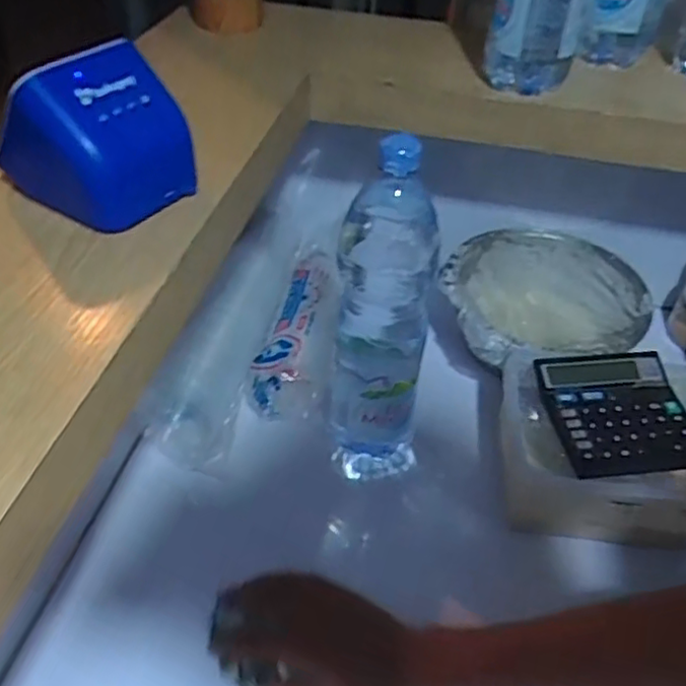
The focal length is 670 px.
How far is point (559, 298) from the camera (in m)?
0.773
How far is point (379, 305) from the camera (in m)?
0.555
